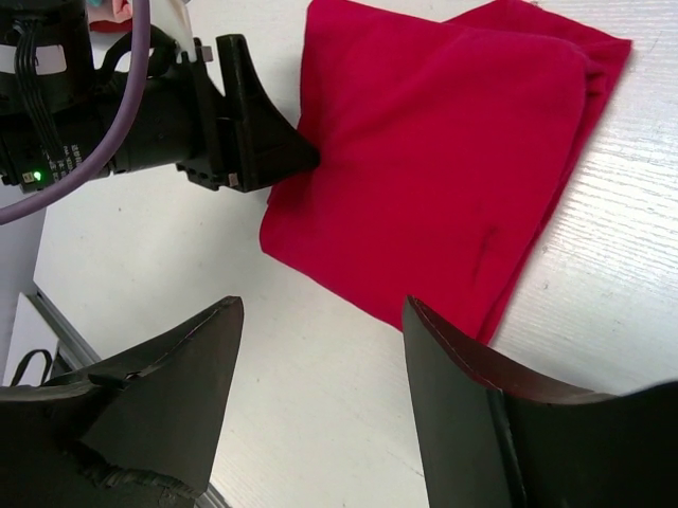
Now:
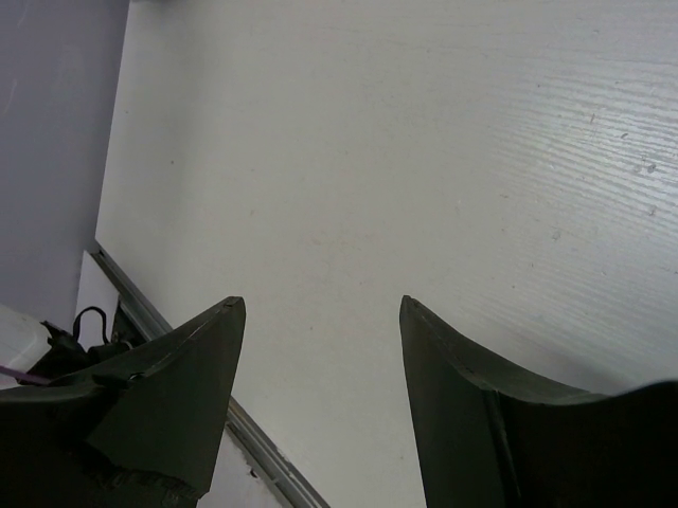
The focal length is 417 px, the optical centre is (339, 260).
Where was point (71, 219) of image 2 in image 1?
[6, 260]
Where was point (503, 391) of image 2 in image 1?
on the gripper
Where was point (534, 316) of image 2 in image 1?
hidden
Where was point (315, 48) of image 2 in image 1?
hidden
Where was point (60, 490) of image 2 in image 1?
on the gripper
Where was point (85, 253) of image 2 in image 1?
[20, 295]
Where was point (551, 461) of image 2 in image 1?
on the gripper
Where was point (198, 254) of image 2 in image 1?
[145, 302]
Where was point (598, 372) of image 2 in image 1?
hidden
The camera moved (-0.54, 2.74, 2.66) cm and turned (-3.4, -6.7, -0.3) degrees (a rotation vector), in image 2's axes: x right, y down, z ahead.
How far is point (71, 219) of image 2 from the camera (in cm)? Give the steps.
In image 1: (6, 260)
Lens distortion: small
Without the rotation = (6, 260) rotated by (3.4, 6.7, 0.3) degrees = (79, 235)
Disparity in y = 235 - 219 = 16 px
Pixels from centre = 235 - 260 = -25 px
Depth = (focal length * move down - pixels from centre * move ahead) / disparity = (417 * 2.74 - (-25) * 2.66) / 16 = (1142.58 - (-66.5)) / 16 = 1209.08 / 16 = 75.6 cm
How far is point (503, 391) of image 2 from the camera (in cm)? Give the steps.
In image 1: it moves with the camera, so can't triangulate
Estimated depth ~ 6.8 cm
